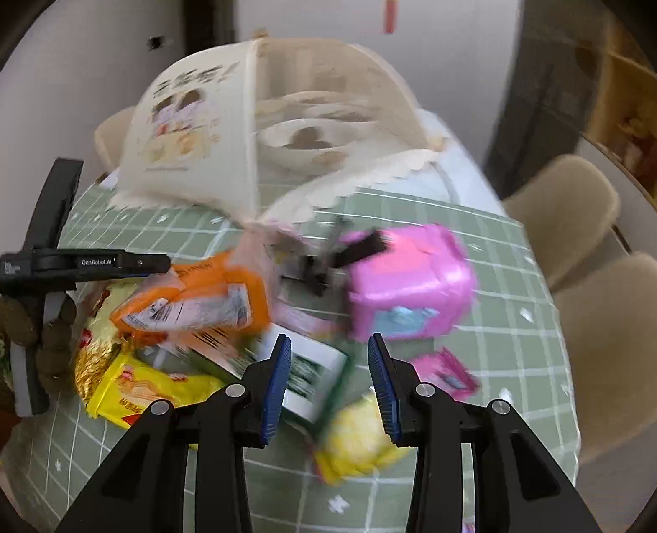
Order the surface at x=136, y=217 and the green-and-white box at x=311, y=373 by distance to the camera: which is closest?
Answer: The green-and-white box at x=311, y=373 is in front.
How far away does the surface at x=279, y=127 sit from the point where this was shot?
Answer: Its depth is about 39.9 cm.
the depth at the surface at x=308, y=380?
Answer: The surface at x=308, y=380 sits about 16.3 cm away.
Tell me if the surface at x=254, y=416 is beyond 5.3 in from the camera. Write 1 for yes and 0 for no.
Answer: 0
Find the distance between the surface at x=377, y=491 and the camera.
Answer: Close to 13.2 cm.
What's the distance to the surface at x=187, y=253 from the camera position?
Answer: 27.6 cm from the camera.
